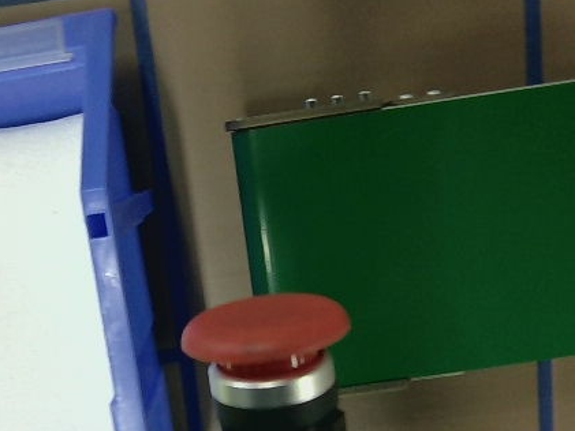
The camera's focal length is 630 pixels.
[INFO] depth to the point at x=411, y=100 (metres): 0.345
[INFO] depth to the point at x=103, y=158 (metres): 0.277
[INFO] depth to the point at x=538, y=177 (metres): 0.352
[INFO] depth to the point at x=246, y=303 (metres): 0.160
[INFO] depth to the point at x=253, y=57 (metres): 0.400
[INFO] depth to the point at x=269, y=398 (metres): 0.133
